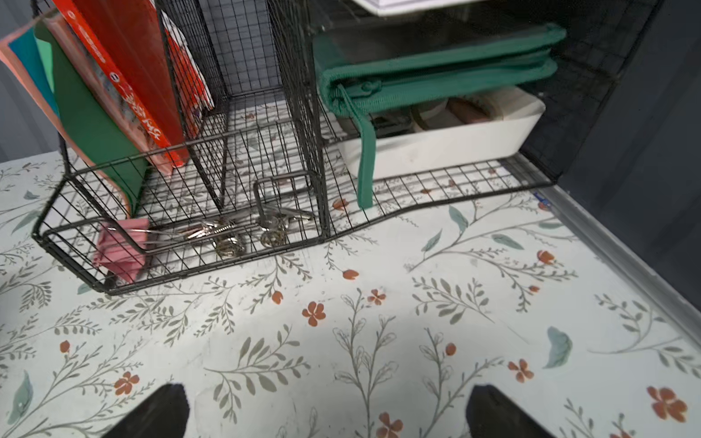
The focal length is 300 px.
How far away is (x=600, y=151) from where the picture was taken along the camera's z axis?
0.891 feet

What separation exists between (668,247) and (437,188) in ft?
0.569

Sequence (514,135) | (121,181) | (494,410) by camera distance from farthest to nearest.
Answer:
(514,135)
(121,181)
(494,410)

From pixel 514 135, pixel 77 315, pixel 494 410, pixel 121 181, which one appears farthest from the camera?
pixel 514 135

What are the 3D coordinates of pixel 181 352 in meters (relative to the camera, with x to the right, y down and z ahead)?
(-0.121, 0.089, 0.203)

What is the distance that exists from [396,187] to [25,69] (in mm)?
297

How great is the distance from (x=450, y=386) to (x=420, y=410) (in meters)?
0.025

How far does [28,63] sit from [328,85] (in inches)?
8.12

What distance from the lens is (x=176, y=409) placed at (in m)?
0.080

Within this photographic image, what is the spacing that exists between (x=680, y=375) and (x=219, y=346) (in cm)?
29.1

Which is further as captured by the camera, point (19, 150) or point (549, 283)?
point (19, 150)

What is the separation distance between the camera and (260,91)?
47.8cm

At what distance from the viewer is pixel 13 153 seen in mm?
393

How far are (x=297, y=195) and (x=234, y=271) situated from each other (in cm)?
9.3

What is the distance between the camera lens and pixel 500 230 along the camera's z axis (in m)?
0.274

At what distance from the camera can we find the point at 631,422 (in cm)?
17.6

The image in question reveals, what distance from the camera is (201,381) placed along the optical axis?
0.190 metres

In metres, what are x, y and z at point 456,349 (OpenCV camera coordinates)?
(0.070, 0.082, 0.204)

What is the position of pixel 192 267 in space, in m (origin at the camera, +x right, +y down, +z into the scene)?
(-0.134, 0.039, 0.243)

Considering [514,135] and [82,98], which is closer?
[82,98]

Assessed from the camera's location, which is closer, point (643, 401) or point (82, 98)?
point (643, 401)

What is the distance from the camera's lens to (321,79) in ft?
0.708

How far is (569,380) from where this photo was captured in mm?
191
